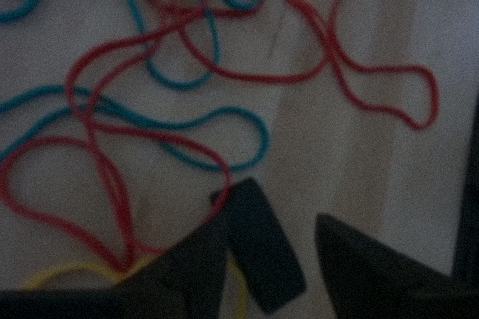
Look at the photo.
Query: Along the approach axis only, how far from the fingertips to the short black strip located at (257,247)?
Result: 0.6 cm.
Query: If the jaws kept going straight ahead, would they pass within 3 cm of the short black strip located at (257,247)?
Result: Yep.
